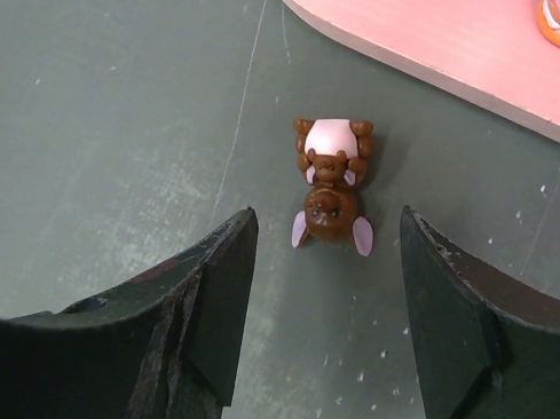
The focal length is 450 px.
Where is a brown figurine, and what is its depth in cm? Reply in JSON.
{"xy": [333, 147], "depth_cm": 15.6}
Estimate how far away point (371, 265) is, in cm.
17.2
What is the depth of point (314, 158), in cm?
15.8
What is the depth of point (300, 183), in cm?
18.2
